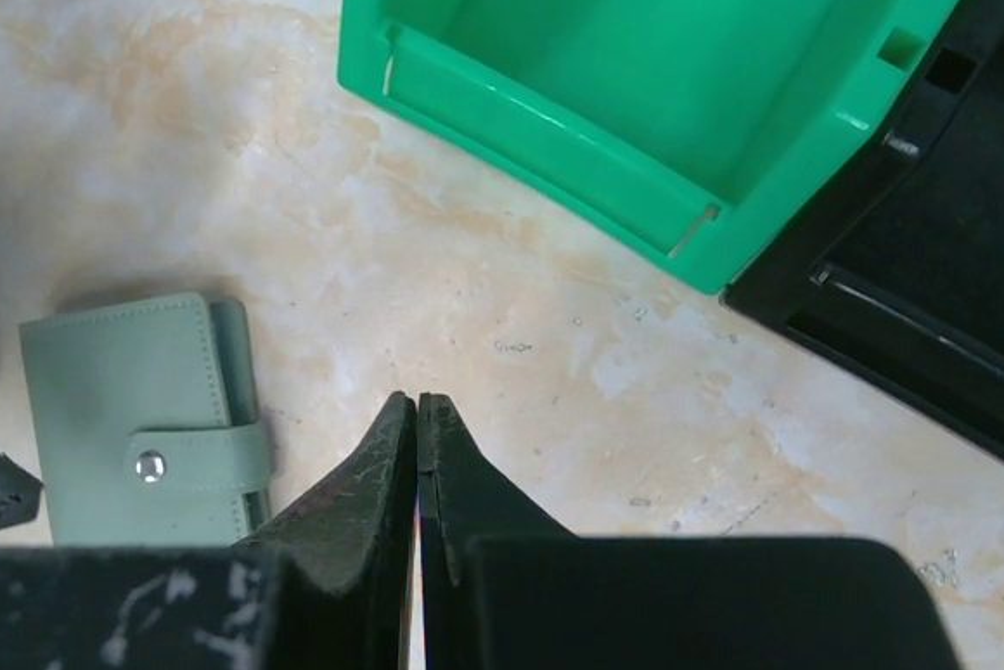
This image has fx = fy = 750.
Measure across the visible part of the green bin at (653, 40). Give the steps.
True size ≈ 13.1 cm
Edge pixels: (350, 88), (899, 88)
Size in the image = 899 - 350 = 549 px
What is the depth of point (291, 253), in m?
0.25
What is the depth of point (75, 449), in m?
0.25
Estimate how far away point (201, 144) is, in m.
0.25
